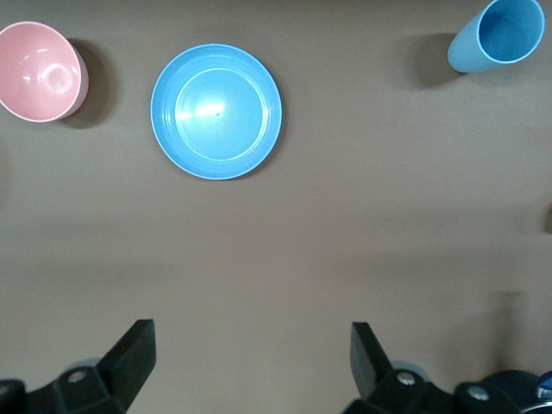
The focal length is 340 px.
How much higher or lower than the tool line is the blue plate at (216, 110), as seen by the wrist camera? [centimetres] Return JSON. Count up as positive.
=> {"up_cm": 16.9}
Lateral shift needed to align the end effector with the blue plate at (216, 110)? [centimetres] Return JSON. Positive means right.
=> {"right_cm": -8.1}
Give the depth of the blue plate at (216, 110) relative to the camera. [centimetres] Return JSON.
=> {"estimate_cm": 51.6}
